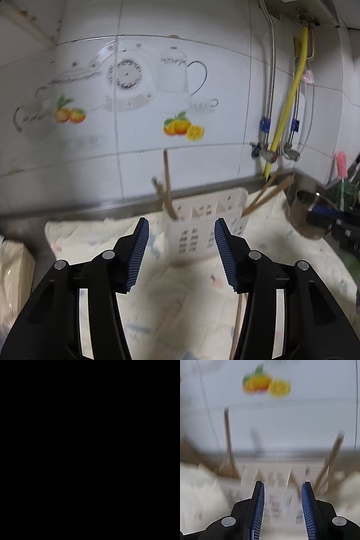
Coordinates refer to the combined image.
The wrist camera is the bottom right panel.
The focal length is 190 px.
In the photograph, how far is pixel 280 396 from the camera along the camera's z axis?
0.363 m

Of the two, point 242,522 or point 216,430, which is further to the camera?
point 216,430

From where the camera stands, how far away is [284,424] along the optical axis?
0.394m

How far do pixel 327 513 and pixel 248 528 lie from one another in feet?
0.132

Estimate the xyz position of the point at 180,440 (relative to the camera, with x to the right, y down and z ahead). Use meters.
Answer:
(-0.257, -0.025, 0.489)

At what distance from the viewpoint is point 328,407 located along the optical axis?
13.86 inches

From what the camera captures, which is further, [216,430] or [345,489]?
[216,430]

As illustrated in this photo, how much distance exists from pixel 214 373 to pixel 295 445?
0.789ft

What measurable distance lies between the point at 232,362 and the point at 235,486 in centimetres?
24.4

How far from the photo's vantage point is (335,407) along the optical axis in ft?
1.142

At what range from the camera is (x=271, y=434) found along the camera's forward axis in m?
0.413

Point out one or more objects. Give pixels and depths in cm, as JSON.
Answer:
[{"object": "holder", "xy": [281, 477], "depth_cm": 34.9}, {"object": "cloth", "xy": [185, 507], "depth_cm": 45.0}]

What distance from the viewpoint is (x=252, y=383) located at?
361 mm

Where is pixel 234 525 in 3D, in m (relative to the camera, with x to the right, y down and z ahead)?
(-0.016, 0.033, 0.076)

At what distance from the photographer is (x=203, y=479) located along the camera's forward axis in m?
0.465

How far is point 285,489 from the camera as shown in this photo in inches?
11.06

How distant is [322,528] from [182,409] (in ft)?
1.501

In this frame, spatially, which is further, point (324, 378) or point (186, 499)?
point (186, 499)
